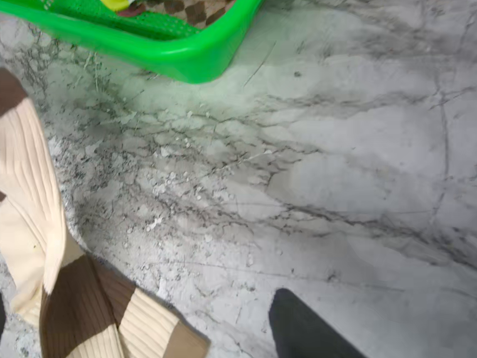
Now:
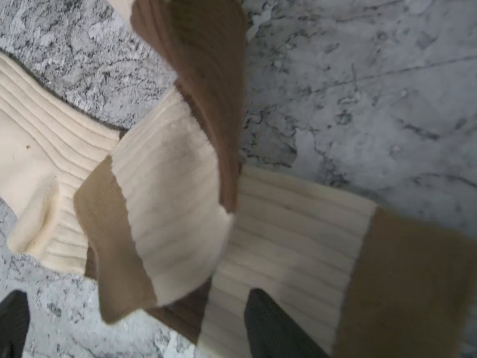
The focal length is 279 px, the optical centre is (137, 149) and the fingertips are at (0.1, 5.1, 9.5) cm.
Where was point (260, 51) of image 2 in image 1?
[154, 235]
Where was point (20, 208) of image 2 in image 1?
[20, 282]
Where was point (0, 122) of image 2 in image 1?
[22, 226]
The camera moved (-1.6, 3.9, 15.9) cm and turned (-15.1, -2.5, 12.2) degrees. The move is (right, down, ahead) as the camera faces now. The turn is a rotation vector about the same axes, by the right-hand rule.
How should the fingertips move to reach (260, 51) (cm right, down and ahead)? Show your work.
In image 1: (154, 235)
Lens distortion: small, but non-square pixels can throw off triangulation
Depth by eye ≈ 12.2 cm
Right of the camera ≈ 5.4 cm
Down from the camera ≈ -4.0 cm
Offset = (right, down, depth) − fingertips = (5.4, -4.0, 12.2) − (0.1, 5.1, 9.5) = (5.3, -9.1, 2.7) cm
Would closing now pinch that exact spot? no
